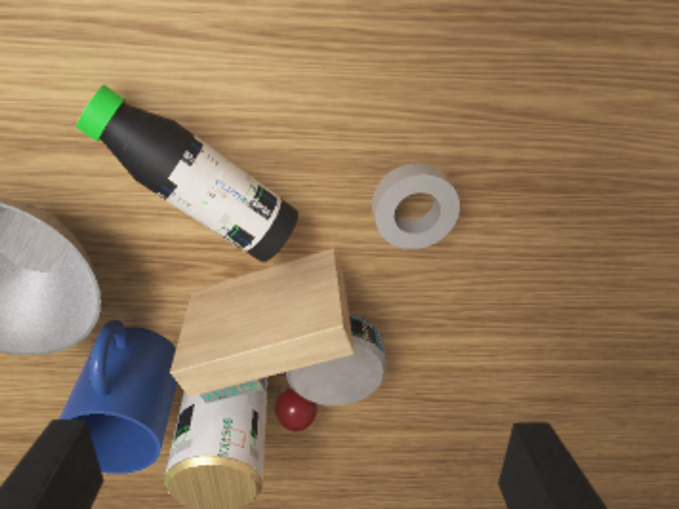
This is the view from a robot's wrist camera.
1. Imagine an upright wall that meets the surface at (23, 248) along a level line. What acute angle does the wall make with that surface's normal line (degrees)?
0 degrees
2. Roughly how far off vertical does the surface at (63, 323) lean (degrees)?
31 degrees
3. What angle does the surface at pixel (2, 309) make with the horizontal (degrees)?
57 degrees
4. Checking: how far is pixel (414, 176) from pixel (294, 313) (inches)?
4.7 inches
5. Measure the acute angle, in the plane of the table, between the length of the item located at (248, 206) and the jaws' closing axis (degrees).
41 degrees
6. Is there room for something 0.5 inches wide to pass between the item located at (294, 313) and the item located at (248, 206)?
Yes
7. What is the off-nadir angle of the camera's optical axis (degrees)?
34 degrees
